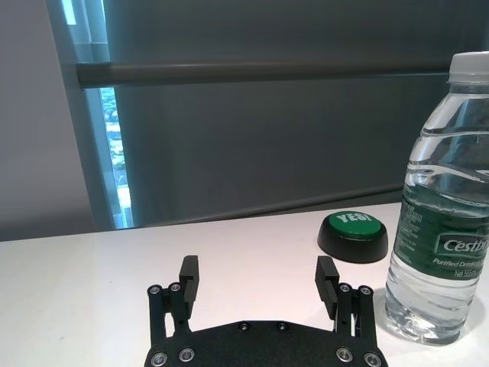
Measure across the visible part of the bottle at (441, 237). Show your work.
Real size: about 22.3 cm
Edge pixels: (422, 343), (476, 52)
Apparent size = sqrt((476 - 422)^2 + (343 - 52)^2) = 296 px
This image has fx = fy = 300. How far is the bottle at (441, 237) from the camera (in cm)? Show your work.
Depth = focal length * real size / apparent size = 300 * 22.3 / 296 = 22.6 cm
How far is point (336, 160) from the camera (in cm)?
96.5
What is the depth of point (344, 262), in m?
0.354
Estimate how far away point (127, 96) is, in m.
0.756
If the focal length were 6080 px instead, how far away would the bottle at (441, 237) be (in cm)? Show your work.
Depth = focal length * real size / apparent size = 6080 * 22.3 / 296 = 458.1 cm
